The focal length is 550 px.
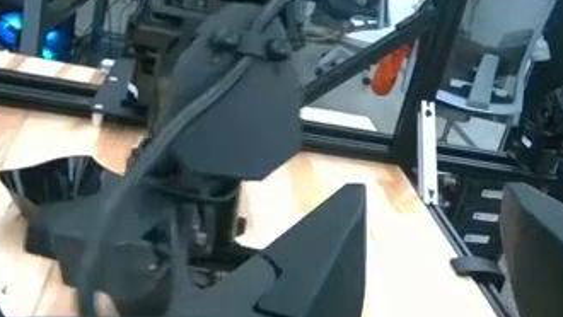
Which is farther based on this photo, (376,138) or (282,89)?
(376,138)

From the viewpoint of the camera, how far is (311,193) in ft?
2.229

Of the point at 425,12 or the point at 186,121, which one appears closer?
the point at 186,121

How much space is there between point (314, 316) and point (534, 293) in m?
0.042

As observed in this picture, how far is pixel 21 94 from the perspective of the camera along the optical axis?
74.0 centimetres

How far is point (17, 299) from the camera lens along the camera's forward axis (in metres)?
0.451

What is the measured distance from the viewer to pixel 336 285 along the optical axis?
7.5 cm

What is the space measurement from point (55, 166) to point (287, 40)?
14.37 inches

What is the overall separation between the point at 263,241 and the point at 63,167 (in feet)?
0.658

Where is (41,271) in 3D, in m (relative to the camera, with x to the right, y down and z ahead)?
(-0.183, 0.087, 0.482)

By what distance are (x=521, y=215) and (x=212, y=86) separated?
19.4 cm

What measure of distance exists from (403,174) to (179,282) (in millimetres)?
508

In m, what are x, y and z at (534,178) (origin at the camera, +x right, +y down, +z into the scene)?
(0.413, 0.034, 0.853)

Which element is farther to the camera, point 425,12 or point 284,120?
point 425,12

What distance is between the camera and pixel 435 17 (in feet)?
2.357

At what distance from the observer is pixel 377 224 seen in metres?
0.642

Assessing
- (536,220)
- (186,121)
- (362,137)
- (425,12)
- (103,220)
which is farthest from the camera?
(362,137)

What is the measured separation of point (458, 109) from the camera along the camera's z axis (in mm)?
2406

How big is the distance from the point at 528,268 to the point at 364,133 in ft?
2.490

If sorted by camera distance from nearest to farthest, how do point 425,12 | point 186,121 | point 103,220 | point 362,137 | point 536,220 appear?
point 536,220 < point 186,121 < point 103,220 < point 425,12 < point 362,137

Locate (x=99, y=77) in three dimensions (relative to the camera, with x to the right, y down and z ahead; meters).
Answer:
(-0.262, -0.122, 0.872)

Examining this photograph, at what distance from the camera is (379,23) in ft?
11.771

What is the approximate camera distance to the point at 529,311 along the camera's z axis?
0.287 ft
